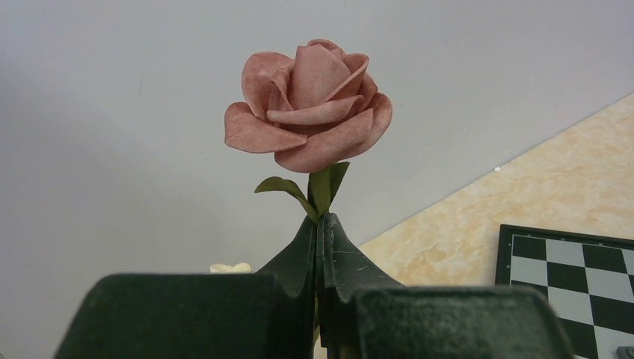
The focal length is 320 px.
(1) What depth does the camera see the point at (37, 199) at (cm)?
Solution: That's 29.6 cm.
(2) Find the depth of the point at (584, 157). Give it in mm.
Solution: About 520 mm from the camera.
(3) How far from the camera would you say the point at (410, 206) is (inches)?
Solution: 20.0 in or so.
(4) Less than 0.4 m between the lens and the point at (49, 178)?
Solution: Yes.
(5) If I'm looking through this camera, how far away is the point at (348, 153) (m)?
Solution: The camera is 0.104 m from the point at (348, 153).
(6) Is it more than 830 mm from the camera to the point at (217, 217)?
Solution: No.
